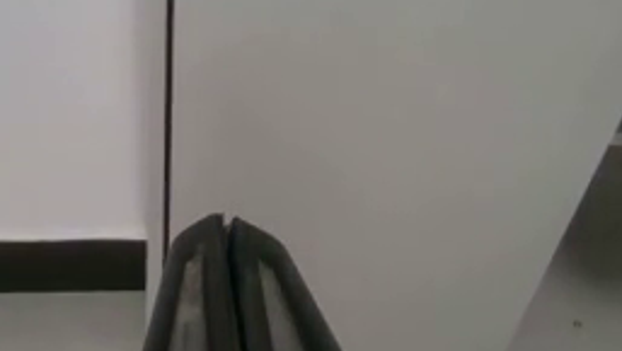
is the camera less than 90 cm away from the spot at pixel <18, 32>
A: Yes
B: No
A
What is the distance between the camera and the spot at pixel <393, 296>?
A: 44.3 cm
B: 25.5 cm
A
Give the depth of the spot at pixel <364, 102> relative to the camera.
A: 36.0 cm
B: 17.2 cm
A
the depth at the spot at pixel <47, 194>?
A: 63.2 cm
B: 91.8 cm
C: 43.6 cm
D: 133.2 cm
A
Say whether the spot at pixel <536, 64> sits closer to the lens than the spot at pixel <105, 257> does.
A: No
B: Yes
B
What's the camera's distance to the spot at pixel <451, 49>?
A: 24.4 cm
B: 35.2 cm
B
